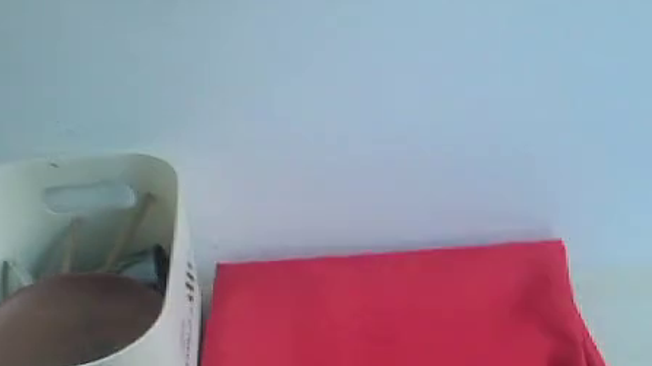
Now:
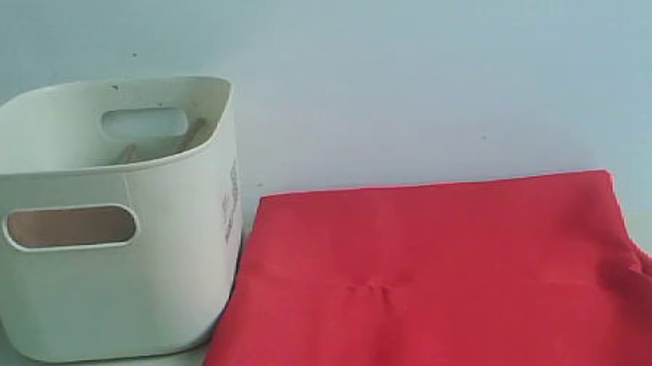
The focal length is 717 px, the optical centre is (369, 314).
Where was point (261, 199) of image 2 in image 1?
[218, 266]
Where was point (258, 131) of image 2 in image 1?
[212, 204]
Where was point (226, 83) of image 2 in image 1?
[173, 171]
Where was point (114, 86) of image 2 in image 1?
[55, 166]
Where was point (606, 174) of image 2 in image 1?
[561, 246]
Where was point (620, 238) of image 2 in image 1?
[572, 336]
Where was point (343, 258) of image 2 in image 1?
[303, 356]
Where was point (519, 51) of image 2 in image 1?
[481, 136]
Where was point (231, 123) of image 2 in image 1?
[184, 234]
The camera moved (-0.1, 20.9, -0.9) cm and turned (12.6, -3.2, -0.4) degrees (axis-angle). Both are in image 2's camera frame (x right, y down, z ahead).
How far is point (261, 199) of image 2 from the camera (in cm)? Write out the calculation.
In image 1: (218, 266)
Lens distortion: small
Without the rotation = (218, 266) rotated by (-12.6, 3.2, 0.4) degrees = (258, 423)
Parallax in y = 423 - 199 = 224 px
Pixels from centre = 423 - 314 = 109 px
Depth = (focal length * move down - pixels from centre * move ahead) / parallax = (717 * 20.9 - 109 * (-0.9)) / 224 = (14985.3 - (-98.1)) / 224 = 15083.4 / 224 = 67.3 cm
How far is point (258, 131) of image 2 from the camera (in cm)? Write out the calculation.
In image 1: (212, 204)
Lens distortion: small
Without the rotation = (212, 204) rotated by (-12.6, 3.2, 0.4) degrees = (255, 362)
Parallax in y = 362 - 131 = 231 px
Pixels from centre = 362 - 314 = 48 px
Depth = (focal length * move down - pixels from centre * move ahead) / parallax = (717 * 20.9 - 48 * (-0.9)) / 231 = (14985.3 - (-43.2)) / 231 = 15028.5 / 231 = 65.1 cm
